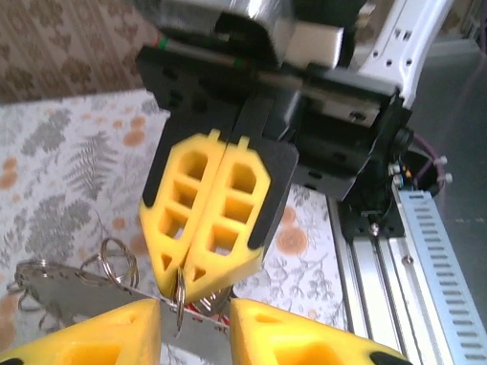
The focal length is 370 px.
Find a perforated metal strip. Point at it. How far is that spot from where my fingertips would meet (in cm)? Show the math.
Where the fingertips would meet: at (195, 315), depth ≈ 9.4 cm
Perforated metal strip: at (462, 324), depth ≈ 38.8 cm
Ahead = object depth − fingertip depth = 38.8 − 9.4 = 29.4 cm
Right of the fingertips ≈ 28.7 cm
Down from the fingertips ≈ 11.8 cm
Distance = √(ahead² + right² + down²) = √(29.4² + 28.7² + 11.8²) = 42.7 cm
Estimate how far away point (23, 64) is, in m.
0.806
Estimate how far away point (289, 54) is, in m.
0.139
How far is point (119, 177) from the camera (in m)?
0.615
